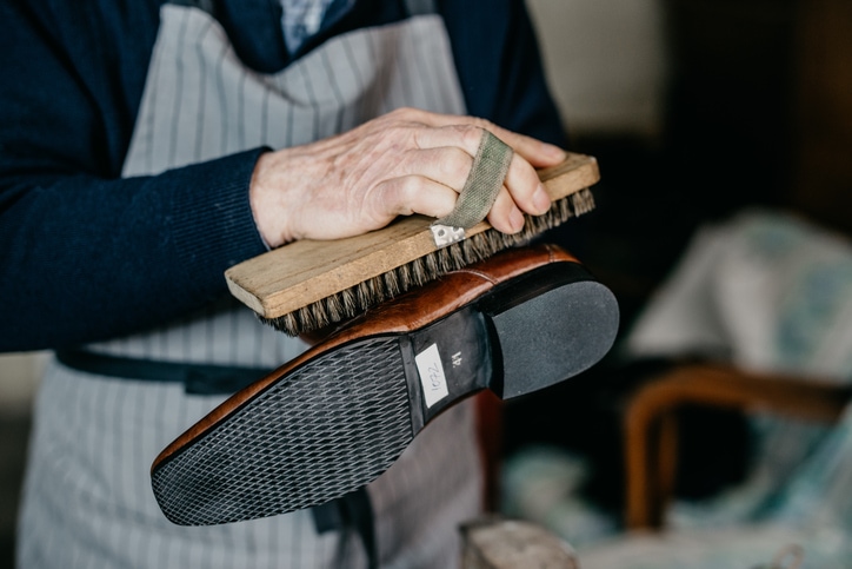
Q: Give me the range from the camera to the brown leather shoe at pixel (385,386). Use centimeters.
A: Around 67.6 centimeters.
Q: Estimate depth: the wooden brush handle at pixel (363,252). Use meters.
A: Around 0.686 meters.
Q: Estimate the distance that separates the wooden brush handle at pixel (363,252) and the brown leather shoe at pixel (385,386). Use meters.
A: Around 0.076 meters.
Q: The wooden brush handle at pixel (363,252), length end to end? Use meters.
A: Around 0.215 meters.
